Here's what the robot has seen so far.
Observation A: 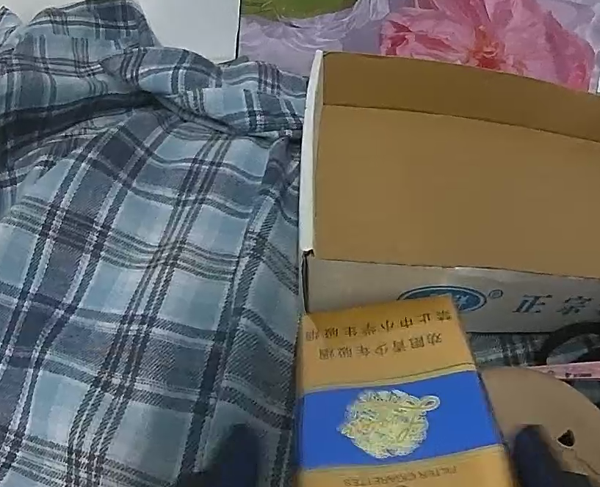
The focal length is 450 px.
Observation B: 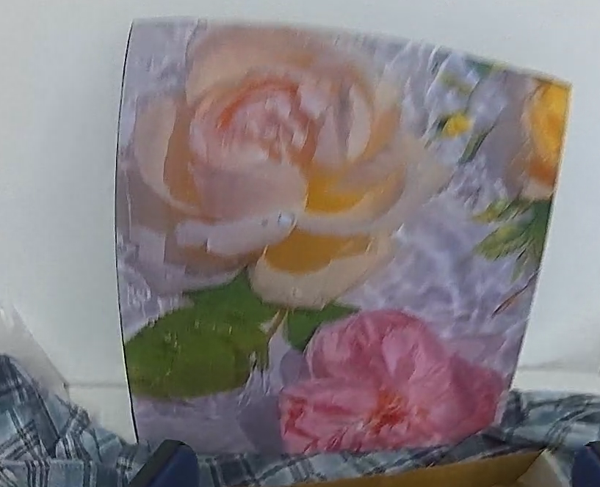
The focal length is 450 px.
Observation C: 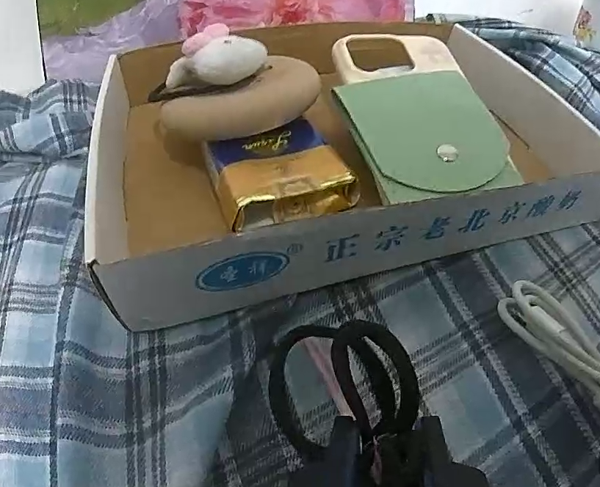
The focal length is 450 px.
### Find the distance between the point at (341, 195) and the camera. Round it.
Maybe 20 cm.

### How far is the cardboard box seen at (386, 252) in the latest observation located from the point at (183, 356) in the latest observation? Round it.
8 cm or so.

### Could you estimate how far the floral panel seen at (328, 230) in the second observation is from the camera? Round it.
28 cm, roughly.

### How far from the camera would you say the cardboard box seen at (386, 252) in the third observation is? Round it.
It's about 16 cm away.

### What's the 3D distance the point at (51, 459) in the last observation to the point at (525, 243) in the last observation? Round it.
Best guess: 22 cm.

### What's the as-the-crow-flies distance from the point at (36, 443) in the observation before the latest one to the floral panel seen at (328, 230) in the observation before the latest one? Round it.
Roughly 25 cm.

